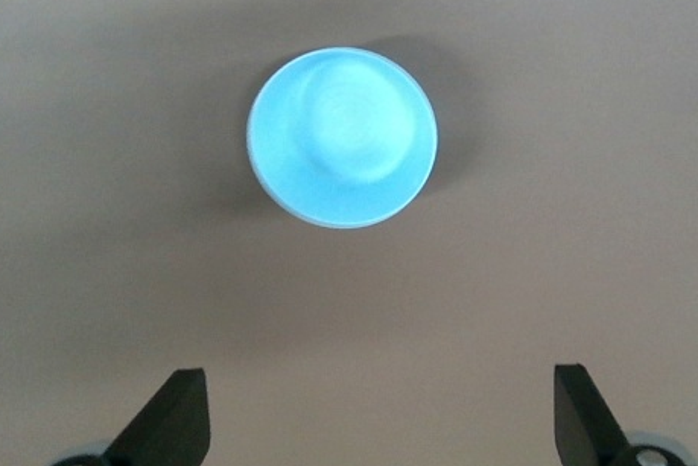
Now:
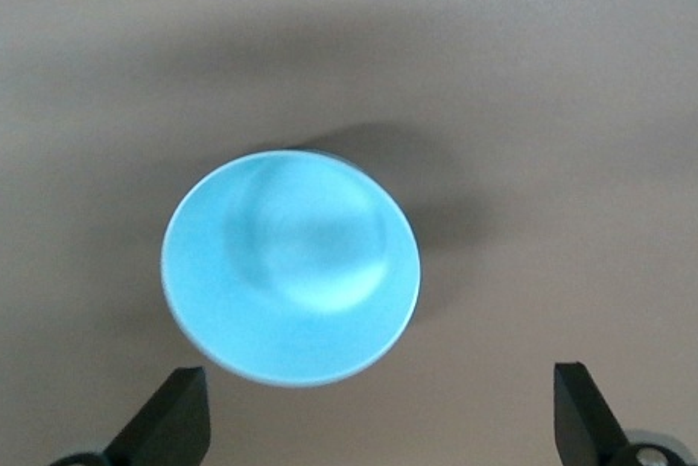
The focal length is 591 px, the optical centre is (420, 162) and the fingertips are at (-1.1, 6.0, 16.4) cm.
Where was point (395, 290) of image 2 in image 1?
[415, 162]
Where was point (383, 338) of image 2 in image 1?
[406, 192]
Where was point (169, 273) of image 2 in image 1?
[253, 139]
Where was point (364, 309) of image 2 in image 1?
[388, 178]
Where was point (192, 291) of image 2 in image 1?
[266, 157]
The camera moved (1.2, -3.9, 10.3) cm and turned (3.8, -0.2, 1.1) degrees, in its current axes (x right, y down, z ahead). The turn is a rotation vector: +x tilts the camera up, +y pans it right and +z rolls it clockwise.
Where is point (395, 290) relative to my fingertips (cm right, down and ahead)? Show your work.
In image 1: (415, 162)
Lens distortion: small
With the camera's turn undone = (415, 162) rotated by (-3.8, 0.2, -1.1) degrees = (417, 201)
Parallax in y = 201 - 290 = -89 px
Pixels from centre = 201 - 162 = 39 px
Depth = (focal length * move down - pixels from centre * move ahead) / parallax = (591 * (-3.9) - 39 * 10.3) / (-89) = (-2304.9 - 401.7) / (-89) = -2706.6 / (-89) = 30.4 cm
Right of the camera = (x - centre x) * depth / focal length = (395 - 420) * 30.4 / 591 = -1.3 cm
Down from the camera = (y - centre y) * depth / focal length = (290 - 162) * 30.4 / 591 = 6.6 cm
From the fingertips = (right, down, depth) - fingertips = (-1.3, 6.6, 30.4) - (-1.1, 6.0, 16.4) = (-0.2, 0.6, 14.0) cm
Would closing now pinch that exact spot? no
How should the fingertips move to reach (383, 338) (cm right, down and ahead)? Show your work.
In image 1: (406, 192)
Lens distortion: small
With the camera's turn undone = (406, 192) rotated by (-3.8, 0.2, -1.1) degrees = (409, 232)
Parallax in y = 232 - 338 = -106 px
Pixels from centre = 232 - 162 = 70 px
Depth = (focal length * move down - pixels from centre * move ahead) / parallax = (591 * (-3.9) - 70 * 10.3) / (-106) = (-2304.9 - 721) / (-106) = -3025.9 / (-106) = 28.5 cm
Right of the camera = (x - centre x) * depth / focal length = (383 - 420) * 28.5 / 591 = -1.8 cm
Down from the camera = (y - centre y) * depth / focal length = (338 - 162) * 28.5 / 591 = 8.5 cm
From the fingertips = (right, down, depth) - fingertips = (-1.8, 8.5, 28.5) - (-1.1, 6.0, 16.4) = (-0.7, 2.5, 12.1) cm
Would closing now pinch that exact spot? no
